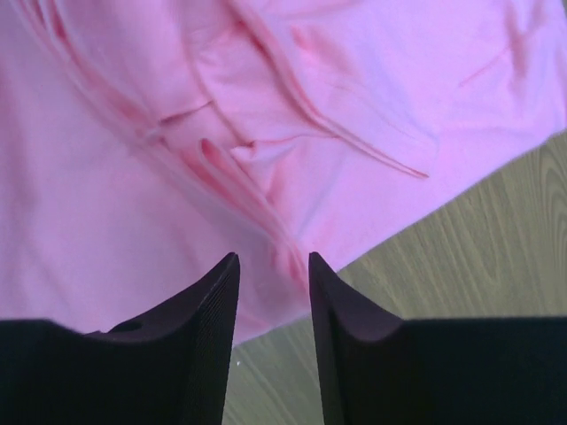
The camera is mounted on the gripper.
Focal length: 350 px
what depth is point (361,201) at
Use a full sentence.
The camera depth at point (361,201) is 20.2 cm.

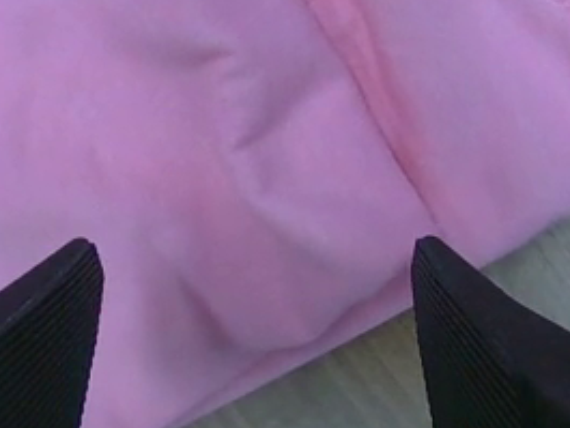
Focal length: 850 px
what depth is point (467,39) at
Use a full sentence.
The camera depth at point (467,39) is 16.8 cm.

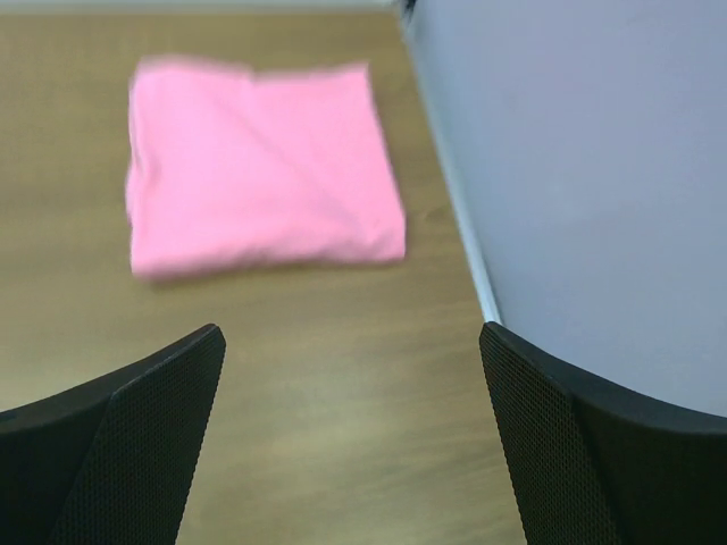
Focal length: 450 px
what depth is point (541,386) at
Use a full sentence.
The camera depth at point (541,386) is 10.0 cm.

